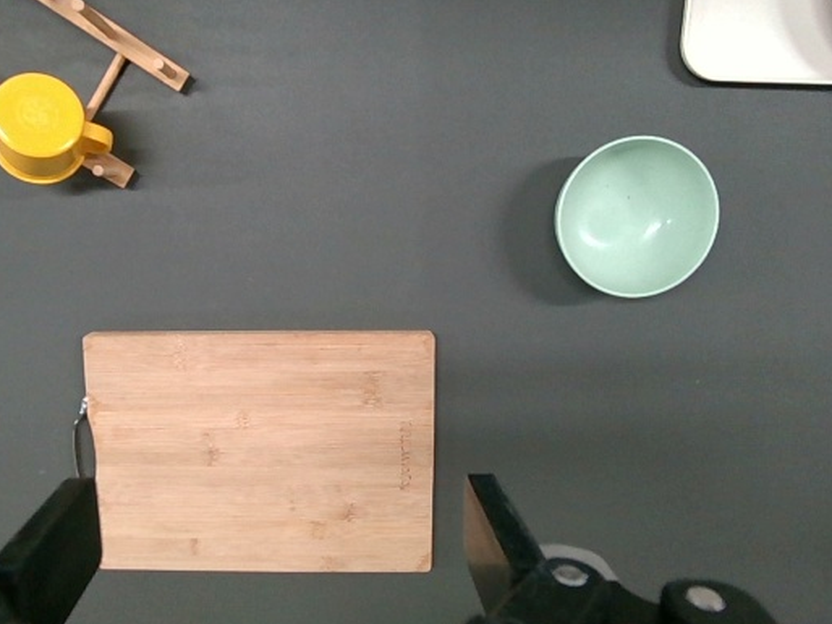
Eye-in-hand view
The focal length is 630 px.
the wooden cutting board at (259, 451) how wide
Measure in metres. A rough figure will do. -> About 0.33 metres
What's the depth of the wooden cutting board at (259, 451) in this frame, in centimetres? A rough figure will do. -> About 61 centimetres
